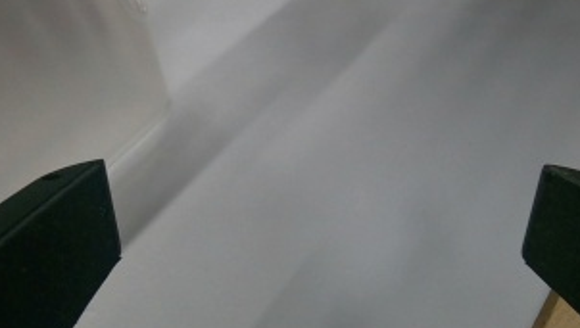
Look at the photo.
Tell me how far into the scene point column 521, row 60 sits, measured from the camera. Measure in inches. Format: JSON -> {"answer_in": 8.0}
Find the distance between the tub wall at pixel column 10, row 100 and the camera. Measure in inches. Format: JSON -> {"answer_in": 5.4}
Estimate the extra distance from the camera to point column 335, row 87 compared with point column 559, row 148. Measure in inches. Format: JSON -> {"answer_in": 1.5}
